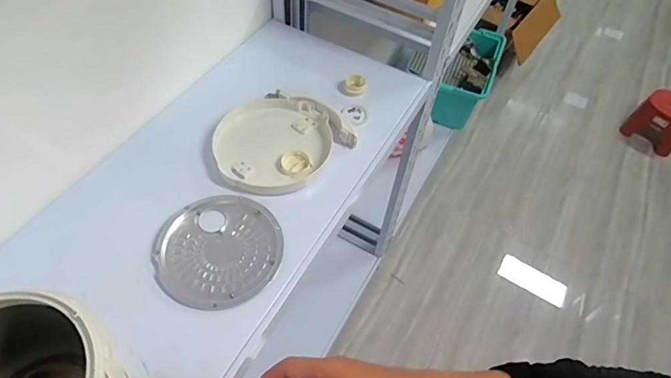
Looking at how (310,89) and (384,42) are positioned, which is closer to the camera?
(310,89)

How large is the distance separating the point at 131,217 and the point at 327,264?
2.939 ft

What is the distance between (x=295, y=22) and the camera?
1.091 m

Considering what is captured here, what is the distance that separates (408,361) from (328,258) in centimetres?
45.7

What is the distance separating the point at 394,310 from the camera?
1.631 m

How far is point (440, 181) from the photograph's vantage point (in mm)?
2034

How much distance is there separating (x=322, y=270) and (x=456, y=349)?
539 millimetres

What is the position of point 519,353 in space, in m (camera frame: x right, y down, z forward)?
(0.620, 0.554, 1.532)

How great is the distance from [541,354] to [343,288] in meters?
0.710

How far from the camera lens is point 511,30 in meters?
2.468

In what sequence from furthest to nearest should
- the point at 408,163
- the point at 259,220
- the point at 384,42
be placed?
the point at 408,163, the point at 384,42, the point at 259,220

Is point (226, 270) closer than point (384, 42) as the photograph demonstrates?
Yes

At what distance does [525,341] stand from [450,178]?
0.765 m

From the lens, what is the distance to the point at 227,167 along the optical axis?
0.768 metres

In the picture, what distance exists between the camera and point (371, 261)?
160.3 centimetres

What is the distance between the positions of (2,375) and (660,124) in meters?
2.601

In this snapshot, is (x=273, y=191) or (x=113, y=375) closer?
(x=113, y=375)

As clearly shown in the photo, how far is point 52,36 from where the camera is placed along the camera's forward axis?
716 mm

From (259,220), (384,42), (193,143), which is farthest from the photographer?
(384,42)

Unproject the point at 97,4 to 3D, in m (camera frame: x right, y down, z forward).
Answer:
(-0.387, -0.300, 0.736)

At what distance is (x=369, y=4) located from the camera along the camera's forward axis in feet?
3.451

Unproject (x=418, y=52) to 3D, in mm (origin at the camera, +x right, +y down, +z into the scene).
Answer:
(182, -302, 999)

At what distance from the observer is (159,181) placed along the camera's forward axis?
0.770 meters
